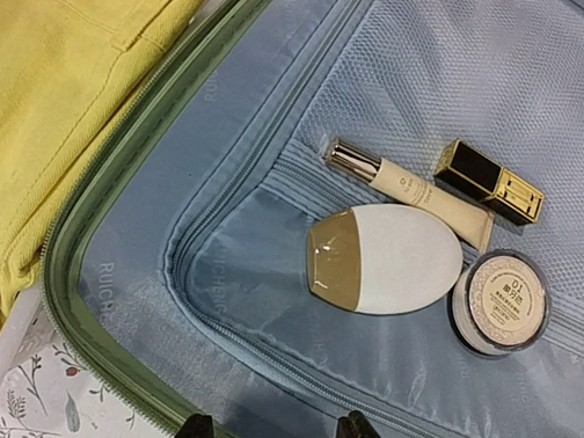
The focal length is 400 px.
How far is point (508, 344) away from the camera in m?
0.194

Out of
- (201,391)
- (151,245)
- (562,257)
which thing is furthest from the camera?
(562,257)

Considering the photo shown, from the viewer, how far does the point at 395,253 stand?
0.209 m

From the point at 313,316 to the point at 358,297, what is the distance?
26 millimetres

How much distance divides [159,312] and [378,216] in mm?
124

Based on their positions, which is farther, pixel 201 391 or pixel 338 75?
pixel 338 75

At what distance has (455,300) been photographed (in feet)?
0.710

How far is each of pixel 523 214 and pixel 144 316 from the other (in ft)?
0.754

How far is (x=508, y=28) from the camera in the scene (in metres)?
0.254

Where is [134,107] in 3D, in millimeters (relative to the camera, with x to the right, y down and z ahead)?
(-73, -53, 170)

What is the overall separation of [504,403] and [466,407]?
0.031 meters

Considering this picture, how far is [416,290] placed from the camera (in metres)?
0.212

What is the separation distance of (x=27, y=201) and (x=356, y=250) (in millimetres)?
169

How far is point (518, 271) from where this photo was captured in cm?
21.1

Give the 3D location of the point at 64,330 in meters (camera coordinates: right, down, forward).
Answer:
(-0.092, 0.045, 0.138)

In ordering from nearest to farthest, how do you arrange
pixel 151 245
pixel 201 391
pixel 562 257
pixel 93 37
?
pixel 201 391, pixel 151 245, pixel 93 37, pixel 562 257

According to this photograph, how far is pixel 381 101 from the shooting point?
9.50 inches

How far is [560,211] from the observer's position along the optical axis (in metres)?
0.242

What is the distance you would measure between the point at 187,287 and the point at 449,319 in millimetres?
155

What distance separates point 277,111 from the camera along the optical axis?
8.46 inches

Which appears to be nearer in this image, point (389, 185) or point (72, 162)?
point (72, 162)

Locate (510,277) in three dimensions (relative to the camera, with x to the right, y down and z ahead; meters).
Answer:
(0.130, 0.034, 0.209)

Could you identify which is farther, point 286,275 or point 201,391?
point 286,275
